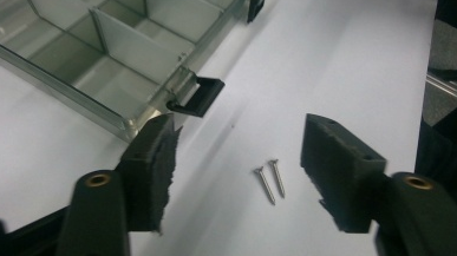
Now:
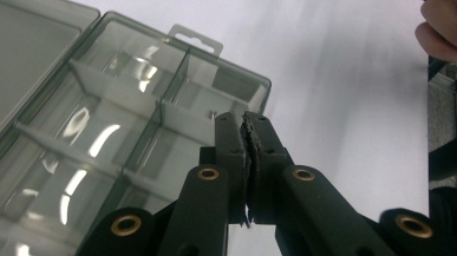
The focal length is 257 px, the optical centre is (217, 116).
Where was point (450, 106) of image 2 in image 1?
out of view
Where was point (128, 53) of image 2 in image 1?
out of view
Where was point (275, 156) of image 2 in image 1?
on the gripper
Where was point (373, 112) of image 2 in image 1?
[377, 19]
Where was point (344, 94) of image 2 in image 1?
[349, 1]
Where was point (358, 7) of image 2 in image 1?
out of view
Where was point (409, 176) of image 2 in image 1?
[407, 70]
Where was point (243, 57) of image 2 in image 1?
out of view
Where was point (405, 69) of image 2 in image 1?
out of view
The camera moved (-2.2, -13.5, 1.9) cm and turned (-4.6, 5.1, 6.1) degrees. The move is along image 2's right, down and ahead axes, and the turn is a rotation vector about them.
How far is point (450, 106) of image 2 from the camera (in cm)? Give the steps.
In image 1: out of view, so can't triangulate
Estimated depth ≈ 122.2 cm
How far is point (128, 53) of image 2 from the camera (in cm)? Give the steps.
In image 1: out of view, so can't triangulate
Estimated depth ≈ 21.7 cm
